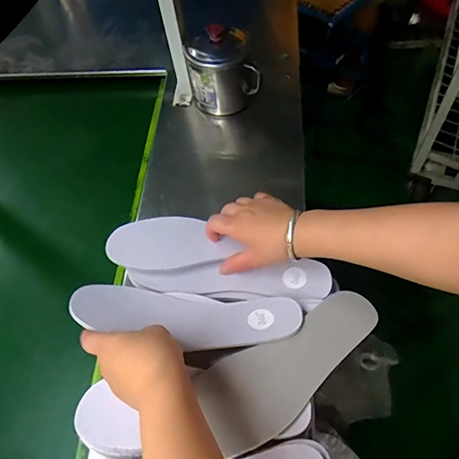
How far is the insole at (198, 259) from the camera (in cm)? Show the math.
Opposite edges: (105, 249), (330, 271)
True size: about 26.4 cm
Apparent size = sqrt((330 - 105)^2 + (271 - 249)^2) = 226 px
Focal length: about 410 px
Depth = focal length * true size / apparent size = 410 * 26.4 / 226 = 47.9 cm
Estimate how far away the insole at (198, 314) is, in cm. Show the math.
Opposite edges: (68, 310), (301, 326)
True size: about 23.8 cm
Apparent size = sqrt((301 - 68)^2 + (326 - 310)^2) = 234 px
Depth = focal length * true size / apparent size = 410 * 23.8 / 234 = 41.7 cm
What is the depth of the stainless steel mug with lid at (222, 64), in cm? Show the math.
Opposite edges: (219, 24), (219, 116)
True size: about 14.7 cm
Apparent size = 116 - 24 = 92 px
Depth = focal length * true size / apparent size = 410 * 14.7 / 92 = 65.5 cm
